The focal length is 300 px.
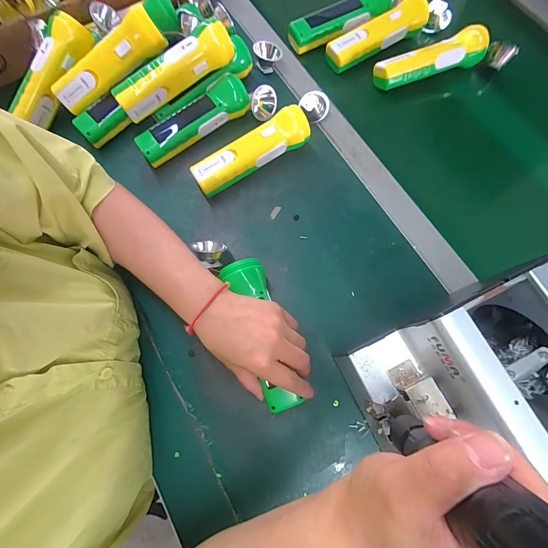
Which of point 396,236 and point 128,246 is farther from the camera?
point 396,236

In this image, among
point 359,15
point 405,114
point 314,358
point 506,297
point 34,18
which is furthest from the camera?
point 405,114

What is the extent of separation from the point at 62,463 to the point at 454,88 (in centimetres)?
69.6

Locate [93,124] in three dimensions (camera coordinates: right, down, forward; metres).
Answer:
(-0.247, -0.205, 0.405)

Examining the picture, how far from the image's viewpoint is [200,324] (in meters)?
0.275

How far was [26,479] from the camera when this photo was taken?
182 mm

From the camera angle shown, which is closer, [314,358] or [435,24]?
[314,358]

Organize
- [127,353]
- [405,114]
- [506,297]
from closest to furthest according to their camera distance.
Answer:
[506,297] → [127,353] → [405,114]

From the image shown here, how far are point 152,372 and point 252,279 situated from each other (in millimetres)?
160

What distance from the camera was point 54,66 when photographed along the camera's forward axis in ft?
1.313

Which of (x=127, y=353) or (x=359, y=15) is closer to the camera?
(x=127, y=353)

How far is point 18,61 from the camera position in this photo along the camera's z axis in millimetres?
436

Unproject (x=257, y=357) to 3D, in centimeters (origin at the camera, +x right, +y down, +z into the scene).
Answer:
(-1.4, 7.4, 26.2)

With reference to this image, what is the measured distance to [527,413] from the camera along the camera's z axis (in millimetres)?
195

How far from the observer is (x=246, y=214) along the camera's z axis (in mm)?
399

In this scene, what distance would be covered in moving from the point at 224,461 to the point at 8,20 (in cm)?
63.9

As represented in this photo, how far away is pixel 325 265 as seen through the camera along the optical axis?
37.6cm

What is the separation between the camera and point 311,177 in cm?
41.2

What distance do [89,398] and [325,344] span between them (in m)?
0.239

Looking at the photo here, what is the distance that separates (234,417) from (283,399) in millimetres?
70

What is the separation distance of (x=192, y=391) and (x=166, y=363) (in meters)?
0.045

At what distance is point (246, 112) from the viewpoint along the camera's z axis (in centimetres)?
42.5

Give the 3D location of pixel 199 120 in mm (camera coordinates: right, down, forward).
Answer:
(-101, -207, 402)
